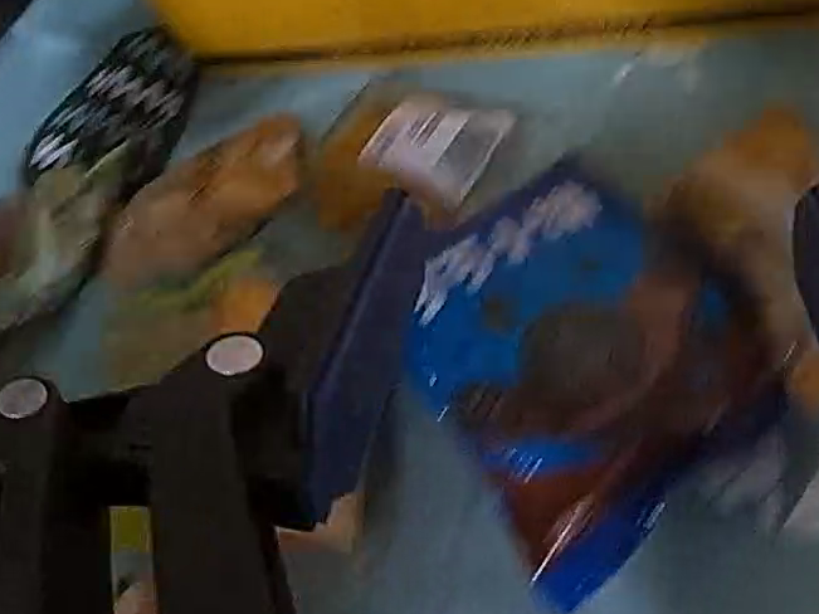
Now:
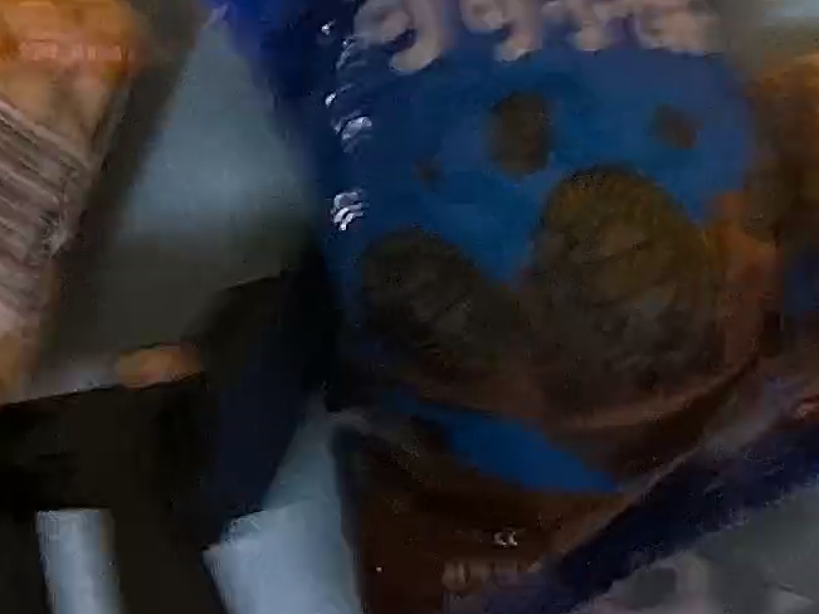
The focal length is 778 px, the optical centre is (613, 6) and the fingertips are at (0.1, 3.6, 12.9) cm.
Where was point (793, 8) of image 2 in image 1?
[714, 80]
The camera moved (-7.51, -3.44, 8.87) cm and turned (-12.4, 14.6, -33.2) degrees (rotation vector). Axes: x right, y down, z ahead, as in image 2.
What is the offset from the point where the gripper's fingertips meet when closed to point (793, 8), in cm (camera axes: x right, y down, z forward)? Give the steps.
In image 1: (714, 80)
Lens distortion: small
Without the rotation = (714, 80) rotated by (12.4, -14.6, 33.2) degrees = (516, -94)
Shift in x = 516 - 793 = -277 px
Pixels from centre = 516 - 613 = -97 px
Depth = (focal length * move right - pixels from centre * move ahead) / shift = (778 * (-7.51) - (-97) * 8.87) / (-277) = (-5842.78 - (-860.39)) / (-277) = -4982.39 / (-277) = 18.0 cm
Right of the camera = (x - centre x) * depth / focal length = (793 - 613) * 18.0 / 778 = 4.2 cm
Down from the camera = (y - centre y) * depth / focal length = (8 - 6) * 18.0 / 778 = 0.0 cm
Offset = (right, down, depth) - fingertips = (4.2, 0.0, 18.0) - (0.1, 3.6, 12.9) = (4.1, -3.6, 5.1) cm
Between the fingers? no
